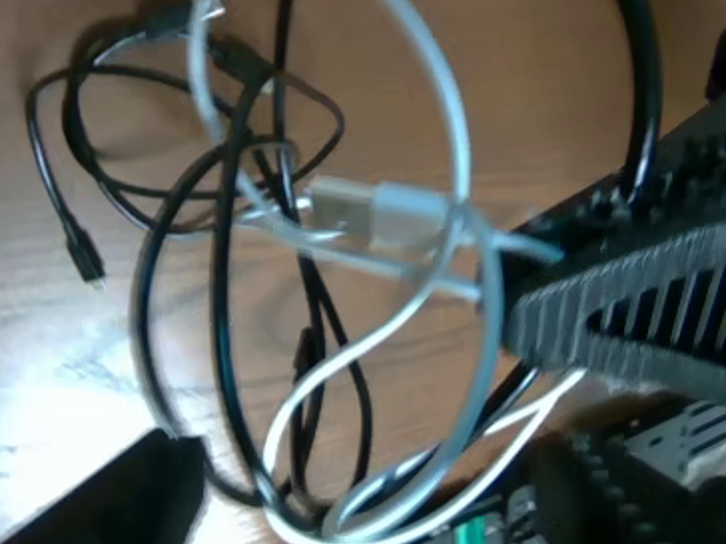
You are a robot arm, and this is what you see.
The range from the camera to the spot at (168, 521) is 0.10 metres.
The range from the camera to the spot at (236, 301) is 0.37 metres.
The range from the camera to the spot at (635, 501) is 0.07 metres.
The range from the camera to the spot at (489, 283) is 0.11 metres.
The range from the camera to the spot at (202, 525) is 0.40 metres.
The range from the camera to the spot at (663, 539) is 0.07 metres.
